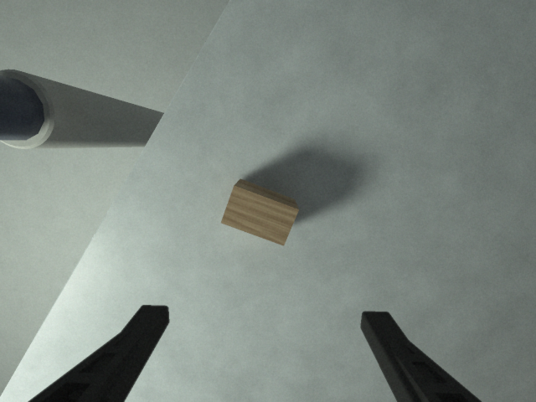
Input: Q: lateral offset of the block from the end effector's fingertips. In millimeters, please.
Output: Should be 8mm to the left.
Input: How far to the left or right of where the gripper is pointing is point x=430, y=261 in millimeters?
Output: Maybe 221mm to the right.
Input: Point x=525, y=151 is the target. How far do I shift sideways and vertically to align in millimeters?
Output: About 320mm to the right and 62mm up.
